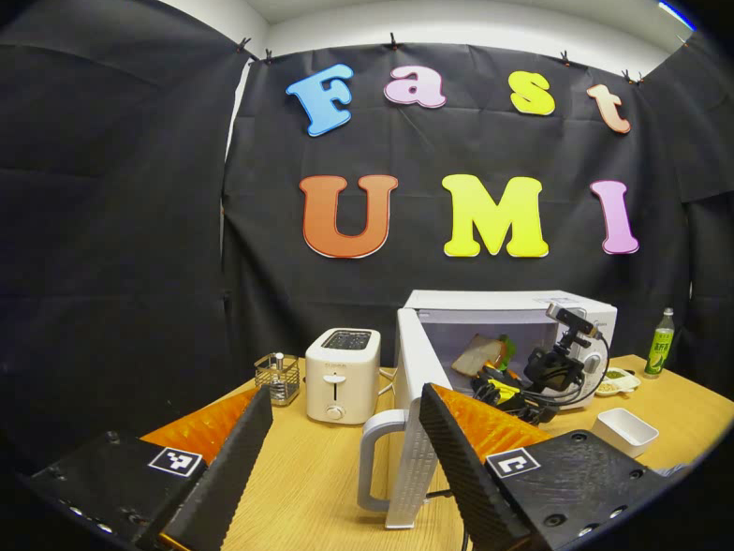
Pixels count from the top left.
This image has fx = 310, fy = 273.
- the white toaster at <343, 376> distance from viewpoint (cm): 46.5
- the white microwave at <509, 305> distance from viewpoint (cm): 50.2
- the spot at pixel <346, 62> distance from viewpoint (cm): 91.0
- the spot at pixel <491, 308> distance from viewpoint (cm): 47.8
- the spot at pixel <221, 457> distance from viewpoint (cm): 7.6
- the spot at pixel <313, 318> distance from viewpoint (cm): 92.4
